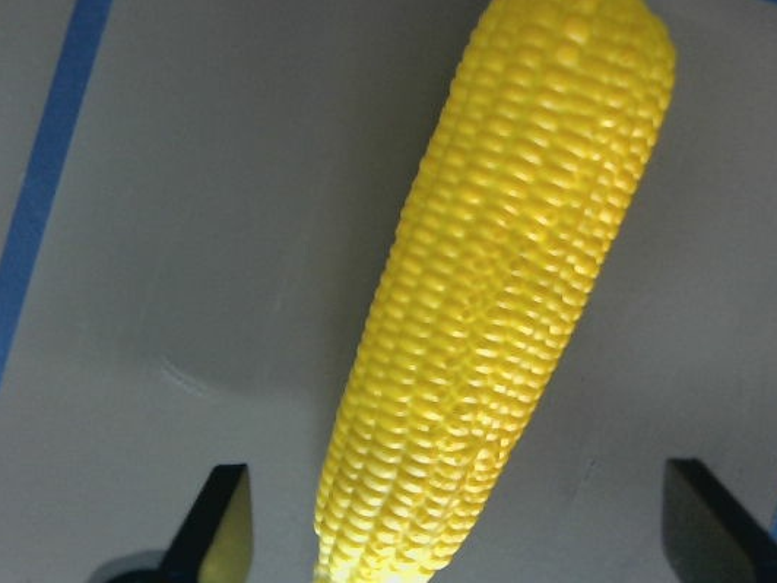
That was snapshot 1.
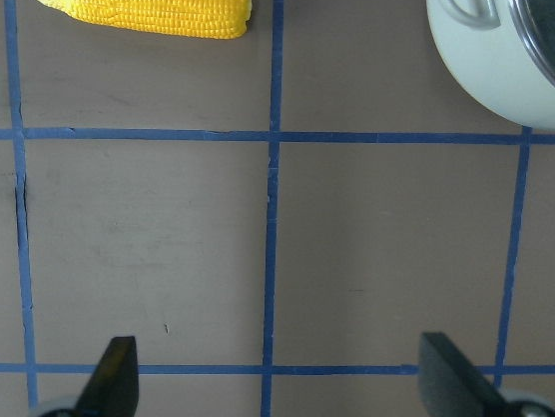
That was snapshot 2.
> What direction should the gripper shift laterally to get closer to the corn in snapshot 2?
Left.
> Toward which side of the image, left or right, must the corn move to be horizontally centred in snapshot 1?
Left.
